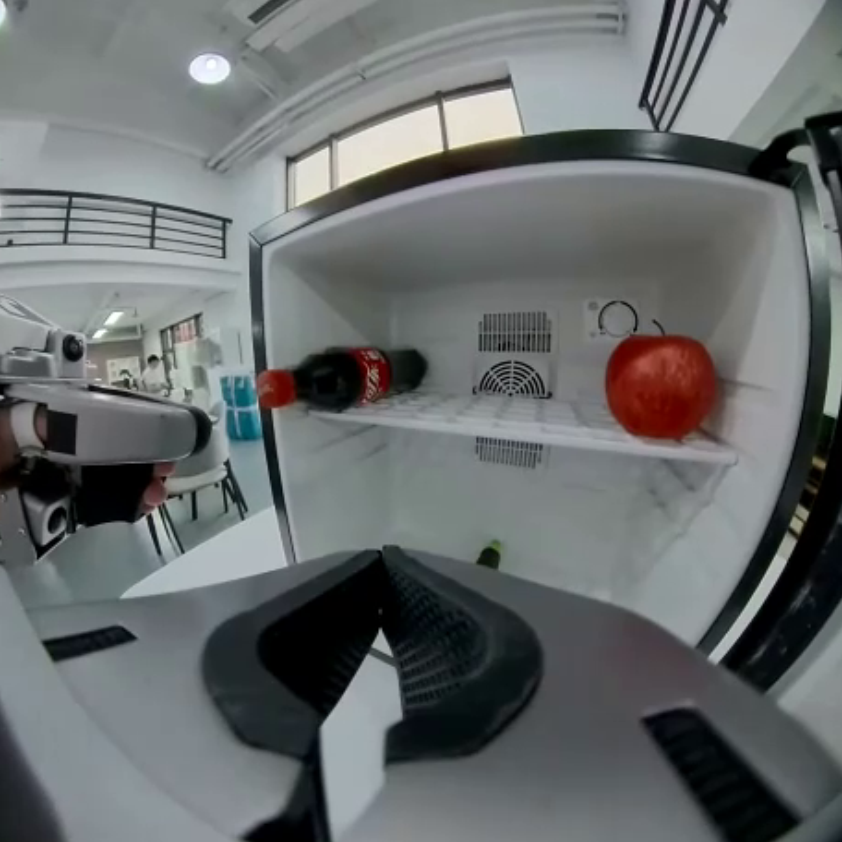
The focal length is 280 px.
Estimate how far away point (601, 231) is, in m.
0.15
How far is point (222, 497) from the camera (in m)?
2.02
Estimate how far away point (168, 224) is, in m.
3.12
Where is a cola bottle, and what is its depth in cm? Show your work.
Location: (338, 381)
Edges: (343, 348), (343, 410)
Size in the image = 410 - 348 = 62 px
Actual size ~ 5.7 cm
Distance = focal length * actual size / size in the image = 280 * 5.7 / 62 = 25.7 cm
